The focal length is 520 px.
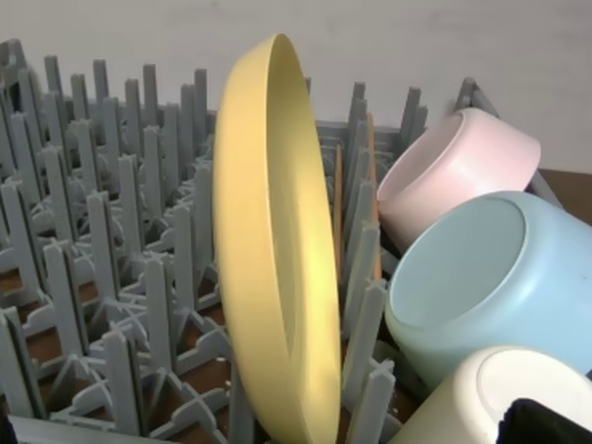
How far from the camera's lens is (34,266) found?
32.8cm

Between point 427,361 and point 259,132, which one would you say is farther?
point 427,361

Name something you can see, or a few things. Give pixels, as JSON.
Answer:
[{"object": "plate", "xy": [286, 246]}]

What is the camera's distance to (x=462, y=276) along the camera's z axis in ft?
0.835

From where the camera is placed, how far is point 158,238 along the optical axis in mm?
409

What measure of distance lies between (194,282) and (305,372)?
4.21 inches

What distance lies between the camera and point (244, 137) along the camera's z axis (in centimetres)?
16.4

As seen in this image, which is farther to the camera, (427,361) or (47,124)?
(47,124)

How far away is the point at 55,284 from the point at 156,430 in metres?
0.093

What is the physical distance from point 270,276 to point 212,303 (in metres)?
0.198

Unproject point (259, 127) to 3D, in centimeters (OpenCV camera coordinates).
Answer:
(-1.2, -2.9, 16.5)

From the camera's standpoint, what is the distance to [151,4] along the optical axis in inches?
21.70

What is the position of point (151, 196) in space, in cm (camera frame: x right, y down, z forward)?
(-12.0, -2.1, 42.6)

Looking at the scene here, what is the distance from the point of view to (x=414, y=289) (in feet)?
0.913

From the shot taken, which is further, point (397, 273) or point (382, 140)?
point (382, 140)

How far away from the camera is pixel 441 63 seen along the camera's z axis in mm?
566

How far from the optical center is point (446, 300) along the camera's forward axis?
0.251 m
